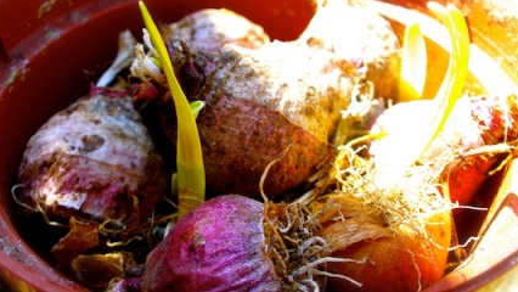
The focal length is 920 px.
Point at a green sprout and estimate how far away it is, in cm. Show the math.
Pixel: (185, 128)
Edges: (141, 1), (197, 203)
Size in pixels = √((197 − 141)² + (203 − 1)²) = 210 px
Real size ≈ 8.0 cm
Distance = focal length × real size ÷ size in pixels = 920 × 8.0 ÷ 210 = 35.0 cm
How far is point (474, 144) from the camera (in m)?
0.363
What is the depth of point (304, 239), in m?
0.331
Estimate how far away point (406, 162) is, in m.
0.363
